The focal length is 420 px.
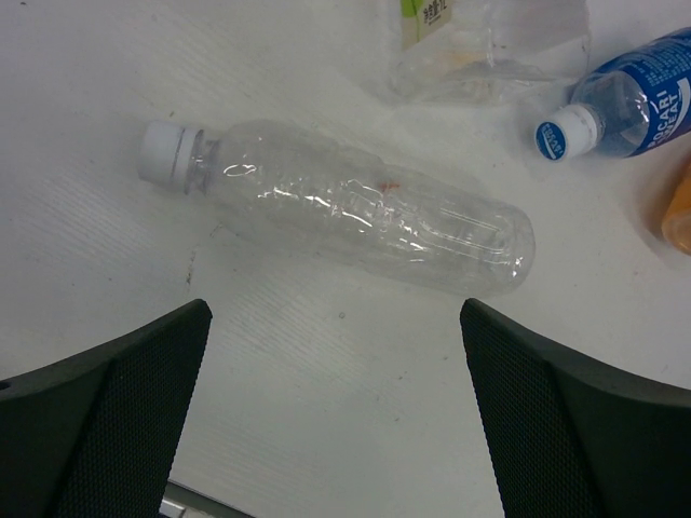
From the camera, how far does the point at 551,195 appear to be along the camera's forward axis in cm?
30.2

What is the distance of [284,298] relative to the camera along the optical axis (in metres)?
0.262

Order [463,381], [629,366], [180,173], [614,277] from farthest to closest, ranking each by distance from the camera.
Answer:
[629,366], [614,277], [463,381], [180,173]

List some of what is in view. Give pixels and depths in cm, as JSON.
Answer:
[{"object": "white tabletop", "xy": [96, 65], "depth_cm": 21.3}, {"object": "white cap", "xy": [166, 153], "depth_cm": 18.7}]

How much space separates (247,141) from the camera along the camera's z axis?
19.7cm

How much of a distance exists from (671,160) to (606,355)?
6.42 inches

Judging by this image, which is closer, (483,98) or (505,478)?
(505,478)

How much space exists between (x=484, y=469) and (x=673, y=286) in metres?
0.221

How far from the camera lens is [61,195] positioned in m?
0.219

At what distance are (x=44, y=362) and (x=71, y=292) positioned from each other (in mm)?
42

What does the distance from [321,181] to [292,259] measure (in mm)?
72

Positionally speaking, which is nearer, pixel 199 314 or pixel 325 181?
pixel 199 314

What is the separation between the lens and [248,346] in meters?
0.261

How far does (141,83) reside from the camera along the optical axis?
0.220 meters

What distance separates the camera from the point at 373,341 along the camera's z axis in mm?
284

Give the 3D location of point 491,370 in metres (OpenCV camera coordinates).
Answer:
(0.040, 0.031, 0.119)

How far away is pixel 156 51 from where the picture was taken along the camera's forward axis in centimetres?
21.9

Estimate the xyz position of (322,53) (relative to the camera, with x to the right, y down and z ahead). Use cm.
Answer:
(-1.7, -12.1, 24.1)
